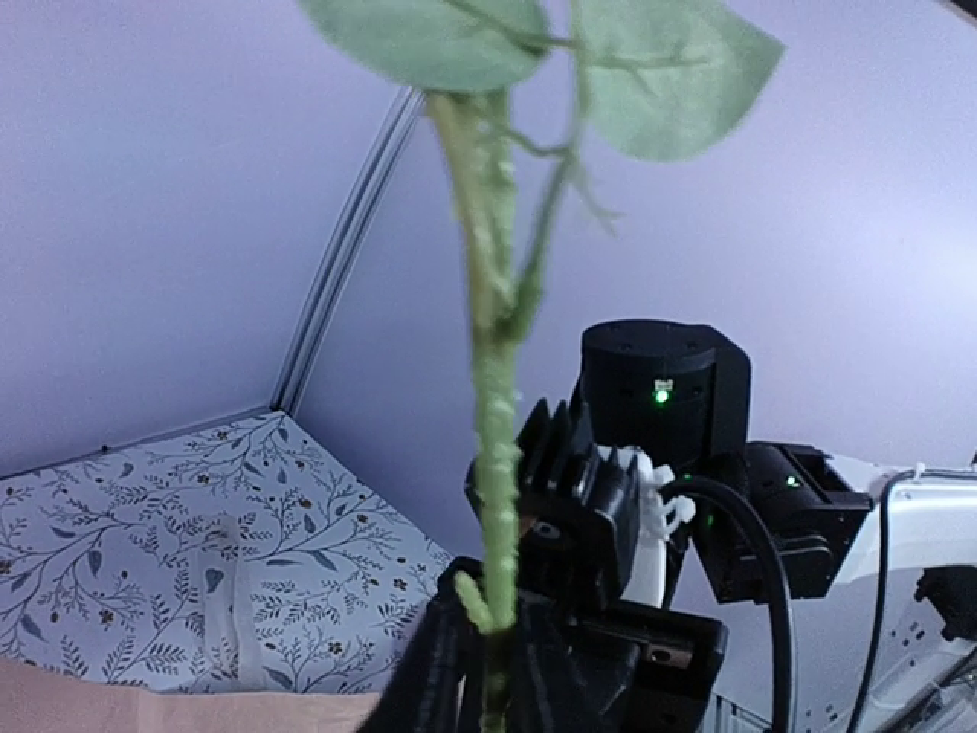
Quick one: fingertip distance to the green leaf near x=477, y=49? 99 mm.
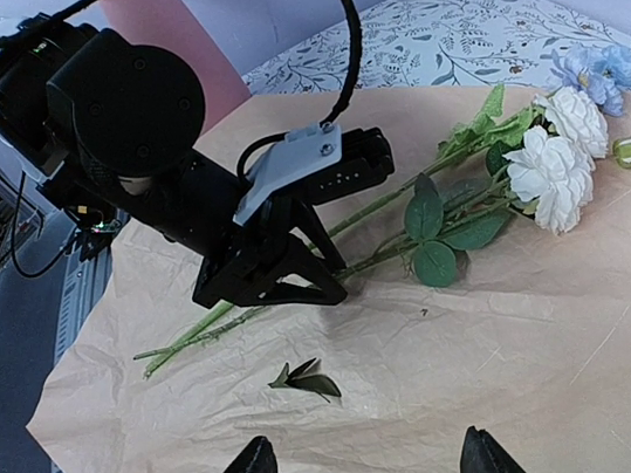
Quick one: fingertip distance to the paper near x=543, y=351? 175 mm.
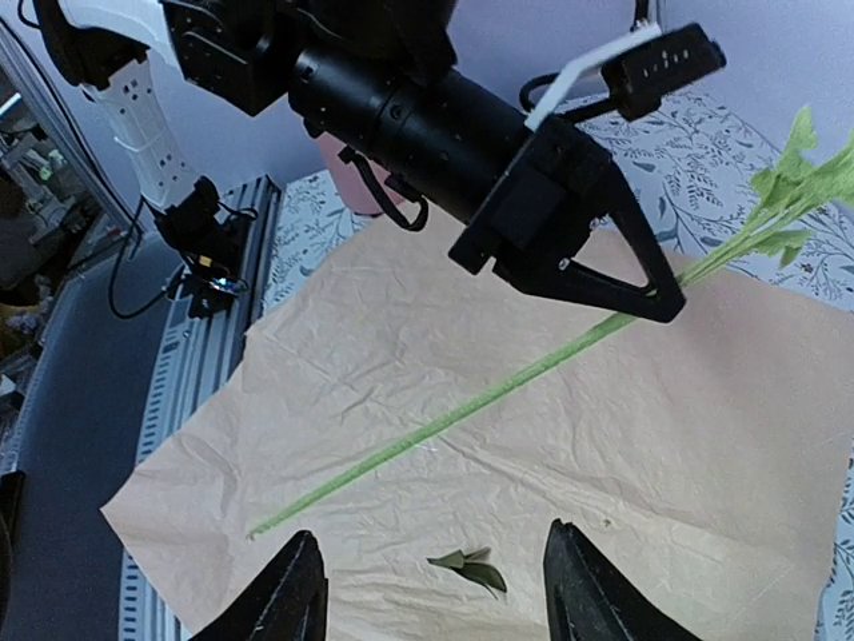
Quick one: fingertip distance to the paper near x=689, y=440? 283 mm.
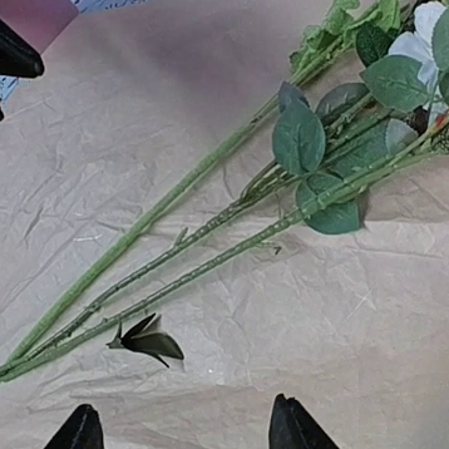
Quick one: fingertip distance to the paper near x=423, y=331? 140 mm.
